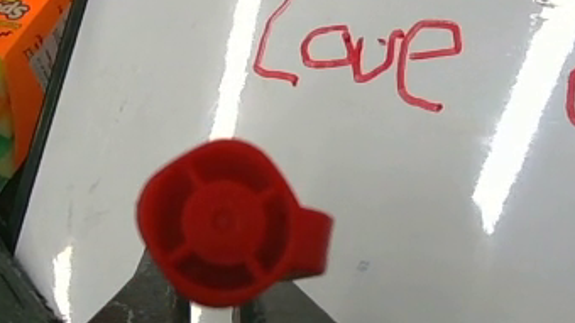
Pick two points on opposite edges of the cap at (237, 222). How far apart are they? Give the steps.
Actual span: about 1.6 cm
Edge pixels: (175, 286), (283, 177)
Apparent span = sqrt((283 - 175)^2 + (286 - 177)^2) = 153 px
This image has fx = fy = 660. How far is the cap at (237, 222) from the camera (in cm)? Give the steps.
Distance from the camera = focal length * actual span / apparent span = 660 * 1.6 / 153 = 6.9 cm
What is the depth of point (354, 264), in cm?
20.3
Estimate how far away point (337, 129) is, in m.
0.21
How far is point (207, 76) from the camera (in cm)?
22.5
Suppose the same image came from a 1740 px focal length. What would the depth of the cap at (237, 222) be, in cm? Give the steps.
Distance from the camera = focal length * actual span / apparent span = 1740 * 1.6 / 153 = 18.2 cm
